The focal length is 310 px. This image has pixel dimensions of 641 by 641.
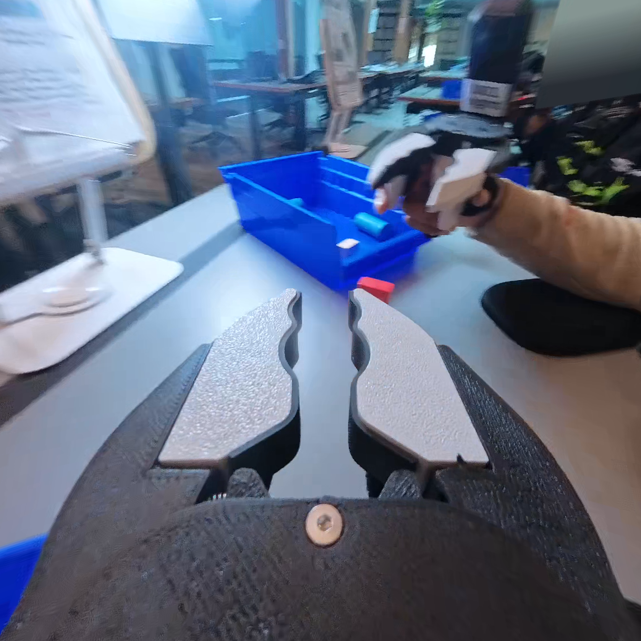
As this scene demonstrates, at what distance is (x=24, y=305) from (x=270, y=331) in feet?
1.44

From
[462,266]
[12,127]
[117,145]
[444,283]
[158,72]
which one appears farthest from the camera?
[158,72]

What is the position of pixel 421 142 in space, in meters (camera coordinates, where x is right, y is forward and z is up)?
(0.091, 0.267, 0.158)

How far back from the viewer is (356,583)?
44 millimetres

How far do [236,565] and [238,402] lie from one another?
35mm

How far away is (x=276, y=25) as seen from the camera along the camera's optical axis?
4359 mm

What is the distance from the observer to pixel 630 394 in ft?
0.99

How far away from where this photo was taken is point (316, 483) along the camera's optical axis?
9.42 inches

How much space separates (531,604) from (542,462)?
0.03 meters

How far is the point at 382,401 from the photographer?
0.08m

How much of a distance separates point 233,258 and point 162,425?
447 mm

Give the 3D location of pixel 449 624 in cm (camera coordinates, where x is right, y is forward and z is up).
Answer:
(1.7, 4.1, -4.0)

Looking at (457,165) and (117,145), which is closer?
(457,165)

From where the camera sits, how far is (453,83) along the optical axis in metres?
2.30

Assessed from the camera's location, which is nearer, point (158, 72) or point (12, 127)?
point (12, 127)

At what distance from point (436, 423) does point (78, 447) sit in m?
0.30

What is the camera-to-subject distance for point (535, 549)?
0.166 ft

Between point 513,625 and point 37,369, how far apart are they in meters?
0.41

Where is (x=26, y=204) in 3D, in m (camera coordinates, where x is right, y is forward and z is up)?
(-1.427, 1.519, 0.569)

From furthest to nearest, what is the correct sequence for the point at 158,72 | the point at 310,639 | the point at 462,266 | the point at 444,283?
the point at 158,72 > the point at 462,266 > the point at 444,283 > the point at 310,639

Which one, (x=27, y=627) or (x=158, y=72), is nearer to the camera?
(x=27, y=627)

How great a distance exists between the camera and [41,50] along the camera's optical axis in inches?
11.59

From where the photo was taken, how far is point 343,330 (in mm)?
368
